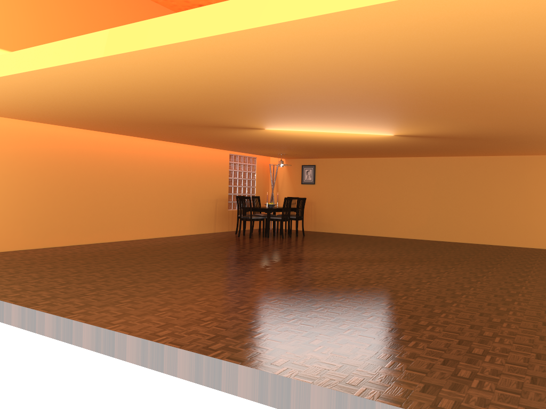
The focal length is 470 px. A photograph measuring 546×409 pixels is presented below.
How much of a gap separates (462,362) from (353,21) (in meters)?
1.87

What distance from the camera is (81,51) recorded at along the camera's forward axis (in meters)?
3.09

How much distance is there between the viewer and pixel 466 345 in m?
2.86

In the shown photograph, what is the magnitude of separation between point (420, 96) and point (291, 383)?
2.63m

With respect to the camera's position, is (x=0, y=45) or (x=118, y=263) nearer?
(x=118, y=263)

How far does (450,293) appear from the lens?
4407 millimetres

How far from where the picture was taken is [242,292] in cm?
417

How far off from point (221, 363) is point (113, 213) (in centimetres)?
581

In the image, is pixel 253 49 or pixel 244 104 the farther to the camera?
pixel 244 104

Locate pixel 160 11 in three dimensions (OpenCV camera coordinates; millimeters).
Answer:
(-2021, -3464, 8474)

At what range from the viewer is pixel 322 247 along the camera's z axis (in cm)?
780

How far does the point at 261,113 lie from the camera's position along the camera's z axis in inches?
195

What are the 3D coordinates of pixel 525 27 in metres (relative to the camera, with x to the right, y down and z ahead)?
(1.20, -0.85, 2.26)

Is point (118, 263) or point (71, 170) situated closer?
point (118, 263)

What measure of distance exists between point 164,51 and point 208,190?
703 centimetres

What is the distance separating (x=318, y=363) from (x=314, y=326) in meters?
0.69

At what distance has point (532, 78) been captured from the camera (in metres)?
3.19

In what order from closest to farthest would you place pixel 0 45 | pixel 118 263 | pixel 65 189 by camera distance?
pixel 118 263, pixel 0 45, pixel 65 189

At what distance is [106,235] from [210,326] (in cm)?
511

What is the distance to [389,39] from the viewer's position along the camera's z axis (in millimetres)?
2489

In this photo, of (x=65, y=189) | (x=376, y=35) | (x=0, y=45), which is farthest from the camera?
(x=65, y=189)

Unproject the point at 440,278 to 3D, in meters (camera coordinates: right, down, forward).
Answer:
(1.84, 0.81, 5.20)

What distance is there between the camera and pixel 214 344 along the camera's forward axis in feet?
9.00
